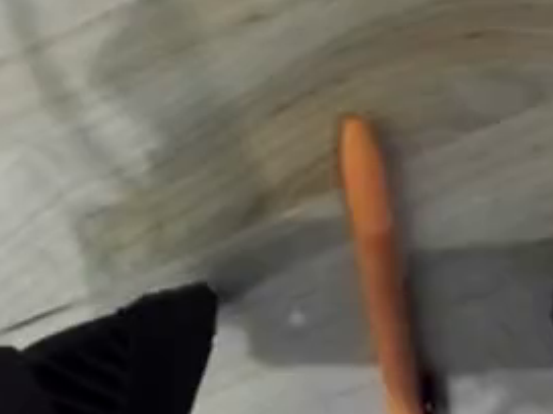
the depth at the surface at [265, 321]? Tell me briefly.
That's 8.4 in.
Does the orange pen at [385, 293] fall at a range of less than 3 in from the camera? Yes or no?
no
Camera-to-surface at [387, 307] range? Tell me briefly.
7.7 in from the camera.
What's the depth to the surface at [407, 96]? Tell me briefly.
Somewhere near 7.1 in.
How far away does the surface at [470, 386] sit from the point where this was shot? Tell me briefly.
The camera is 8.4 in from the surface at [470, 386].
